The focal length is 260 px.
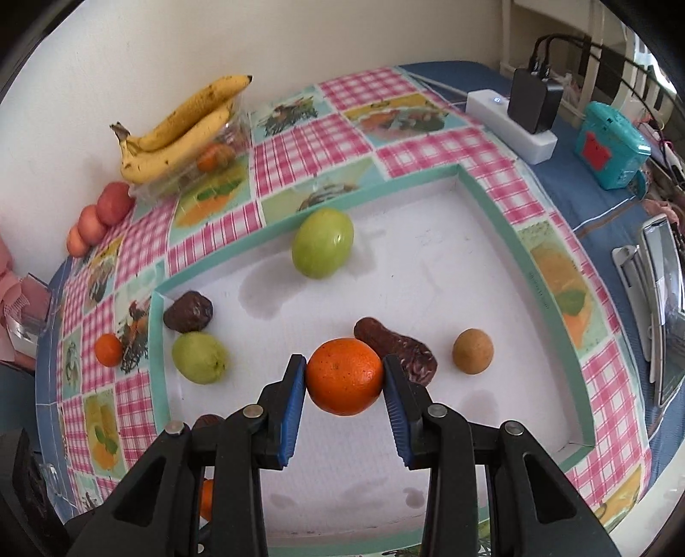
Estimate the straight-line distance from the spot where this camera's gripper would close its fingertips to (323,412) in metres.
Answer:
0.053

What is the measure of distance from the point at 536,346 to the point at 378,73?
1.420 feet

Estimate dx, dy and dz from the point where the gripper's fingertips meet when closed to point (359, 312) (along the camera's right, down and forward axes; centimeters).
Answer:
(1.2, -2.4, 5.1)

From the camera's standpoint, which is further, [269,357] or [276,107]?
[276,107]

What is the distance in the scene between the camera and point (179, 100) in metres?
0.281

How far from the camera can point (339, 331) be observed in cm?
17.9

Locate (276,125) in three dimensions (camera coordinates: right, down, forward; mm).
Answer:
(-92, -240, 309)

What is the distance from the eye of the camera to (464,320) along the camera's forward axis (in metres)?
0.162

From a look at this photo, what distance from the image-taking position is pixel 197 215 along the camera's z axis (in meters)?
0.258

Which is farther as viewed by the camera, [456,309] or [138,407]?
[138,407]

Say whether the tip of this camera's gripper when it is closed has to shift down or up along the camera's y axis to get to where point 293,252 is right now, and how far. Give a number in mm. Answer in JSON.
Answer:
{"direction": "up", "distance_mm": 65}

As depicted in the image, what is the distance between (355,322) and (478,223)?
0.413ft

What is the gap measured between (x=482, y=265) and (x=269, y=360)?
0.171 metres

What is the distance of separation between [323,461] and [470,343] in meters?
0.120

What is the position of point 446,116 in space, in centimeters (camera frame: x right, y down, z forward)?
(12.1, -20.4, 23.4)

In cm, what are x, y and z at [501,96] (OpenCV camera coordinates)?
(19.7, -24.4, 20.9)

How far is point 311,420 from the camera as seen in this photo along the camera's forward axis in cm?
16.0

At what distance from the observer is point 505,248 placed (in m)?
0.161

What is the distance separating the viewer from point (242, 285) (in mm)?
211

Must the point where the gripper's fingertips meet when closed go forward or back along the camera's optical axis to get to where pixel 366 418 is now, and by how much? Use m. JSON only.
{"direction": "forward", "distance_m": 0.024}

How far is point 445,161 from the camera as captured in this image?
8.20 inches

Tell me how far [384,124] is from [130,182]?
0.334 meters

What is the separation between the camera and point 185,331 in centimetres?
18.4

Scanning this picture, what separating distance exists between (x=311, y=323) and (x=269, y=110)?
0.358 m

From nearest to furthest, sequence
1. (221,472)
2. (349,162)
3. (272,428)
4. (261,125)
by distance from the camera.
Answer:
(221,472)
(272,428)
(349,162)
(261,125)

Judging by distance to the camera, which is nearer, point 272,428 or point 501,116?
point 272,428

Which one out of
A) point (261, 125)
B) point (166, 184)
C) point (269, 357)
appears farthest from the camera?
point (261, 125)
